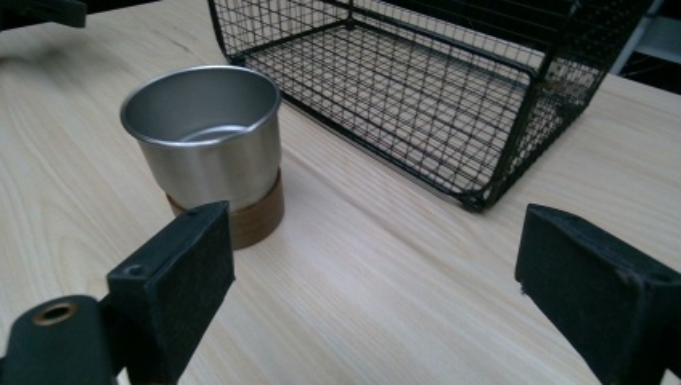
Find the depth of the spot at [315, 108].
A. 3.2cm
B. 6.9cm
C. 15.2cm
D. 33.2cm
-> D
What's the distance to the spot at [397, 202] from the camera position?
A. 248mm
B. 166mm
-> A
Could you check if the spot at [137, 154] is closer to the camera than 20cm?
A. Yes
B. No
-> B
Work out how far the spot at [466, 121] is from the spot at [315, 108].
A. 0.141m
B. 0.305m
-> A
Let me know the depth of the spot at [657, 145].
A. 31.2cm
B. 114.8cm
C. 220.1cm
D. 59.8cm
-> A
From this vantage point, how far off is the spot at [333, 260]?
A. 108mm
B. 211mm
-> B
